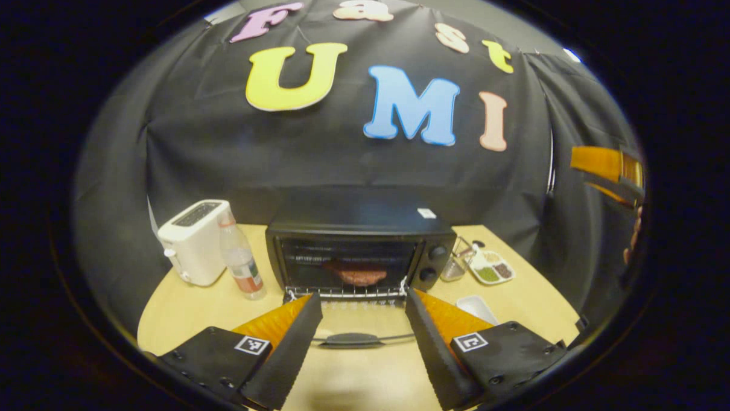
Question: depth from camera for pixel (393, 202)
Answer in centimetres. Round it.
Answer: Somewhere near 48 centimetres.

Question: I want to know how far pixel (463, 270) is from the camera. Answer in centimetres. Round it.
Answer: 44 centimetres, roughly.

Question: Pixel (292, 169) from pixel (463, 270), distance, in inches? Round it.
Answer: Estimated: 25 inches.

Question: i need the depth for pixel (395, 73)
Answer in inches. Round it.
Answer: I'd estimate 20 inches.

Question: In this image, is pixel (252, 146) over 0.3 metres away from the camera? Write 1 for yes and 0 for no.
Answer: 1

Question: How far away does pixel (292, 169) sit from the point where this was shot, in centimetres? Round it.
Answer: About 60 centimetres.

